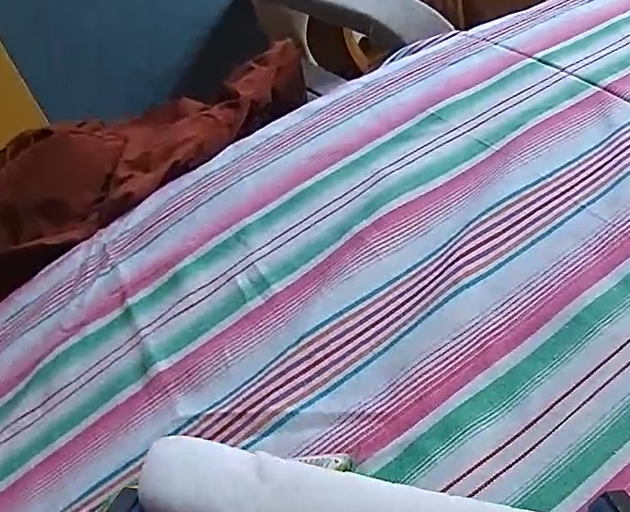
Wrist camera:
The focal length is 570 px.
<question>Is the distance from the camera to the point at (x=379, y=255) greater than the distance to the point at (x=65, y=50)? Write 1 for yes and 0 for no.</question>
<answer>0</answer>
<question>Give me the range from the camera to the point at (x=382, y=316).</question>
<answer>roughly 26.1 cm</answer>
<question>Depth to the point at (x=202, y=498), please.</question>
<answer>roughly 9.9 cm</answer>
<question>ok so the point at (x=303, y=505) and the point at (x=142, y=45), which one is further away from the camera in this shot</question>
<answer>the point at (x=142, y=45)</answer>
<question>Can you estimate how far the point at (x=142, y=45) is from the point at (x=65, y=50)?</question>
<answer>roughly 12.3 cm</answer>
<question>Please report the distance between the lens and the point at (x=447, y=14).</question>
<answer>roughly 79.1 cm</answer>
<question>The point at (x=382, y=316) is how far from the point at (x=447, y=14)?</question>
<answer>roughly 68.1 cm</answer>
